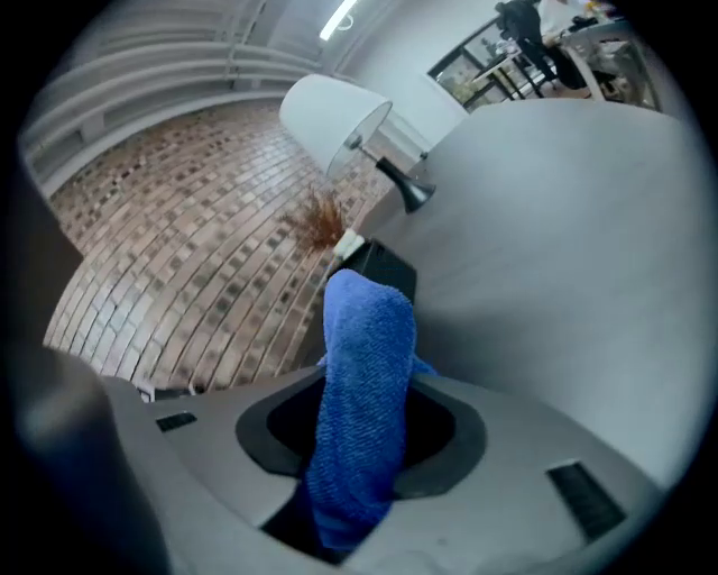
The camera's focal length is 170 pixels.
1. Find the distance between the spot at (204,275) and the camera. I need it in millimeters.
480 mm.
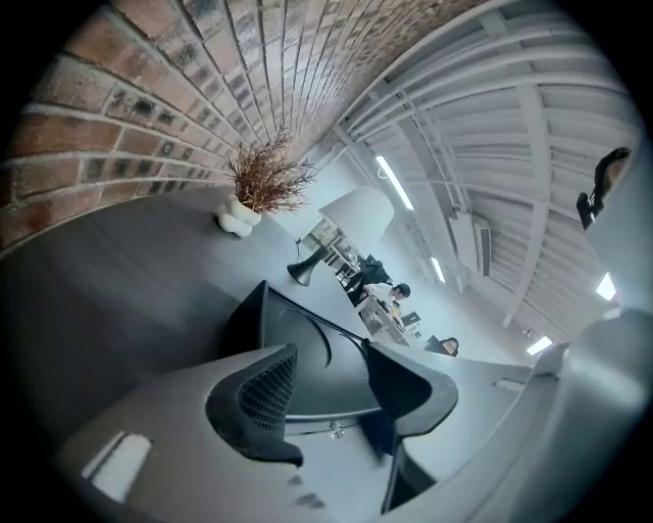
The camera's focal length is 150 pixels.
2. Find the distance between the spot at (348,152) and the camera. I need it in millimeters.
2739 mm.
